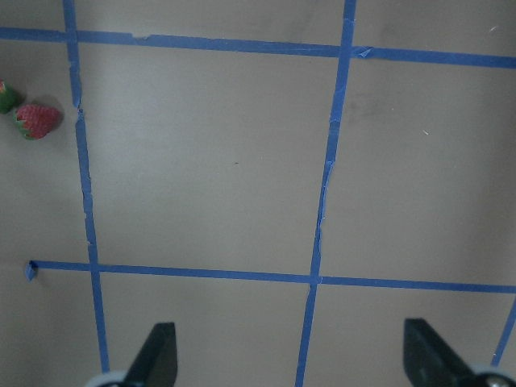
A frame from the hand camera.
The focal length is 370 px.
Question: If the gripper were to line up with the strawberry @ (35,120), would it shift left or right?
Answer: left

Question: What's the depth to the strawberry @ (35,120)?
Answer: 337 mm

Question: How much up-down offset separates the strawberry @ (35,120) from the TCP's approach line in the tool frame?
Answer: 106 mm up

